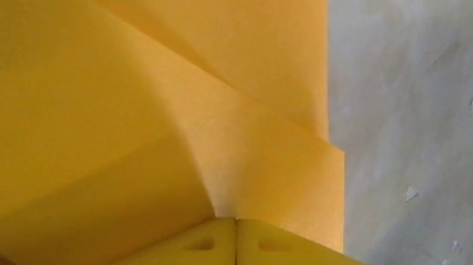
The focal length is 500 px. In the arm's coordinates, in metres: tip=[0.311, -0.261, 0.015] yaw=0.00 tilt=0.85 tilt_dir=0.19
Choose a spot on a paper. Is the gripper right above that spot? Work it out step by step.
Paper: at (151, 45)
Where the gripper would land: (228, 240)
Error right in the picture ≈ -0.017 m
Error up in the picture ≈ 0.043 m
Picture right, in the arm's axes = (cos(yaw), sin(yaw)) = (cos(0.00), sin(0.00)) = (1.000, 0.000)
Picture up, in the arm's axes = (-sin(yaw), cos(yaw)) = (0.000, 1.000)
Move = error right * picture right + error up * picture up = -0.017 * (1.000, 0.000) + 0.043 * (0.000, 1.000) = (-0.017, 0.043) m
Goal = tip + move = (0.311, -0.261) + (-0.017, 0.043) = (0.294, -0.218) m
Length of the move = sqrt((-0.017)^2 + 0.043^2) = 0.046 m
Lined up (within 0.02 m)? 0.046 >= 0.02, so no
